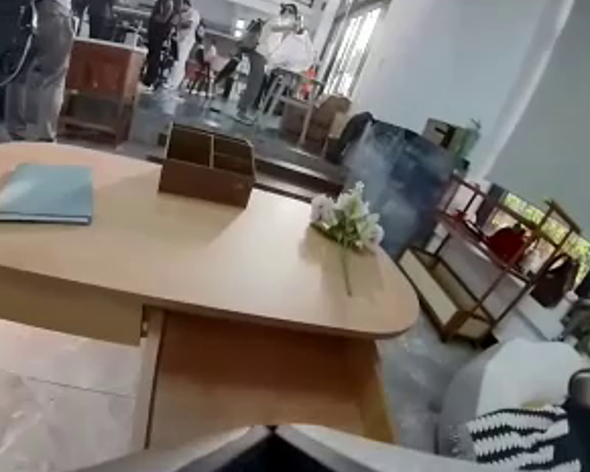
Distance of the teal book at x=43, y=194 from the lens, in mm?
Around 391mm.
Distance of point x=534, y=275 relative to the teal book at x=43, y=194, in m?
Around 1.760m.
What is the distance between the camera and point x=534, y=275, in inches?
Around 49.6in.
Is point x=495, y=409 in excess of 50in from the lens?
Nope.
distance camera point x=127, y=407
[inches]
Around 22.1in.
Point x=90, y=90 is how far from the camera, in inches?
Around 72.0in.
